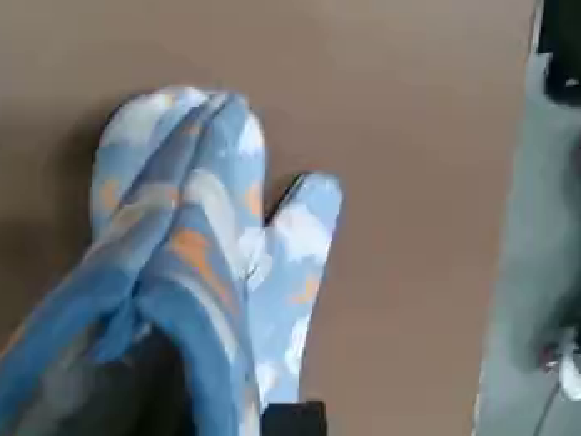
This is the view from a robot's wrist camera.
What depth does the camera see the point at <523, 418> at?
204.9 cm
At what distance from the camera does the point at <69, 4> appear?
34.0 cm
From this vantage point, how far off is the point at <287, 261>?
43.2 cm
What distance is the point at <454, 333> from the camera at?
57.0 cm
From the camera, how far is the point at <528, 137>?
173.5 cm
the camera and the point at <461, 209> more than 20 cm apart?
yes
How long would a straight line from the point at <454, 333> to the point at <528, 137> be?
130.5 cm
